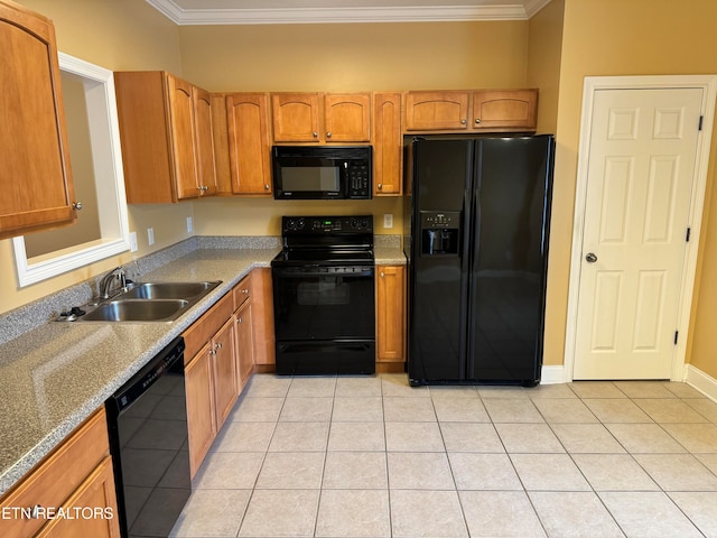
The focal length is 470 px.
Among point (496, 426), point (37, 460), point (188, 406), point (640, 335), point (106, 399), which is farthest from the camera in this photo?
point (640, 335)

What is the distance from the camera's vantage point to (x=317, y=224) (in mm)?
3844

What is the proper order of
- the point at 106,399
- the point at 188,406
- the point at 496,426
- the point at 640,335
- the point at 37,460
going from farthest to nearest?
the point at 640,335 → the point at 496,426 → the point at 188,406 → the point at 106,399 → the point at 37,460

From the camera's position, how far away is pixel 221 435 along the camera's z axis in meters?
2.79

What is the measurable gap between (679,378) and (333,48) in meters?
3.60

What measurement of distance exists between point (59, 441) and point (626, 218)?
3.39m

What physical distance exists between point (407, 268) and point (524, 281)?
82cm

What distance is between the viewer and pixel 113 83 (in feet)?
8.90

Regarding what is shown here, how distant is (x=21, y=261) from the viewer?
1.99m

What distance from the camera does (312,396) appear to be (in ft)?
10.8

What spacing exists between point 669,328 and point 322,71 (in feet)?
10.7

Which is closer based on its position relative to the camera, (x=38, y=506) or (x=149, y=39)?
(x=38, y=506)

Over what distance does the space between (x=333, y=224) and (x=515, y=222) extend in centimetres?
144

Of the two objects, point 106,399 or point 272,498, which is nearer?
point 106,399

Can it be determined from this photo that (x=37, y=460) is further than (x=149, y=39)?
No

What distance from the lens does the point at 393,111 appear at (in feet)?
11.5

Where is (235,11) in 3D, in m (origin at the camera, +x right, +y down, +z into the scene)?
(-0.94, -1.97, 3.61)

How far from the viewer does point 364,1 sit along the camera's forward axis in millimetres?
3471

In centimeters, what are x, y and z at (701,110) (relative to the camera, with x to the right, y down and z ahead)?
(224, -103, 307)

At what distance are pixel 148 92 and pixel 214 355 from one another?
1.57 m

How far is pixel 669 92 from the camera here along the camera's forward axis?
305 centimetres

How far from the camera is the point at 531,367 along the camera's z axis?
333cm

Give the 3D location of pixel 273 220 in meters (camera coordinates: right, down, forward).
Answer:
(-0.72, -0.41, 3.99)
